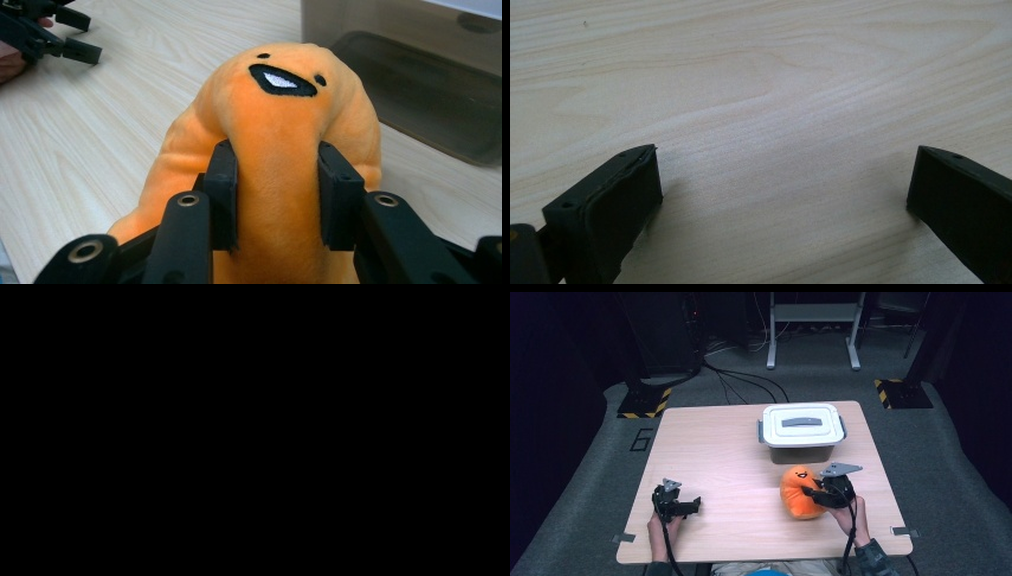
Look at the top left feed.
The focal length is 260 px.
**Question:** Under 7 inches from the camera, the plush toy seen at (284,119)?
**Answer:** yep

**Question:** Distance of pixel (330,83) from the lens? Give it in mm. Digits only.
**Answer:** 99

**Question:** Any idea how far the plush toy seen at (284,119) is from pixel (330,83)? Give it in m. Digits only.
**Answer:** 0.029

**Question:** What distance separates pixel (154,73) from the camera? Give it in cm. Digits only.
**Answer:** 31.7

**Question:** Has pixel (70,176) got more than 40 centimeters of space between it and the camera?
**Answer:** nope

